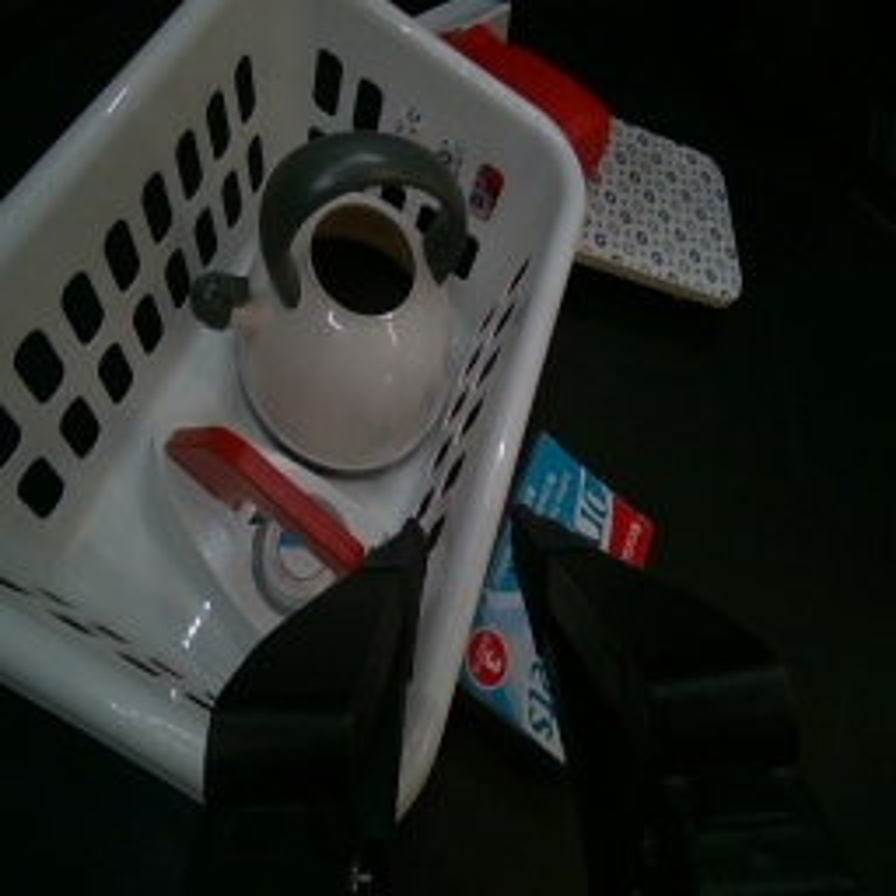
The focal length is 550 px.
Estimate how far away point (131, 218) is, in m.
0.231
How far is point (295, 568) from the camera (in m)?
0.238
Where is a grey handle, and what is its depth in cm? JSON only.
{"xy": [320, 173], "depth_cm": 21.8}
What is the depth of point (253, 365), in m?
0.270
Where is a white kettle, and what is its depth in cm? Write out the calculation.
Location: (341, 323)
Opposite edges: (260, 231), (445, 358)
Span in the image = √((445 − 260)² + (358 − 231)²) = 224 px
Physical span ≈ 10.2 cm
Distance = focal length × physical span ÷ span in the image = 550 × 10.2 ÷ 224 = 25.0 cm
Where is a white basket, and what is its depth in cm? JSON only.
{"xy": [117, 607], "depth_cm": 24.2}
